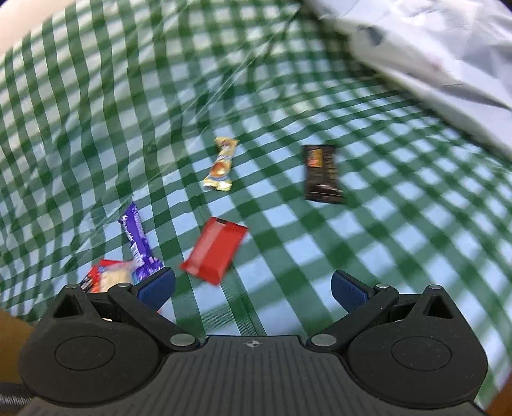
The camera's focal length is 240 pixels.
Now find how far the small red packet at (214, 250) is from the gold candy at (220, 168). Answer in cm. 14.4 cm
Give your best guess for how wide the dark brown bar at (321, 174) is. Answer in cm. 4.5 cm
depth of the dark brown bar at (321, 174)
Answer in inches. 12.5 in
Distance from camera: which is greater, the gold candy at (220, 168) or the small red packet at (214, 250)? The gold candy
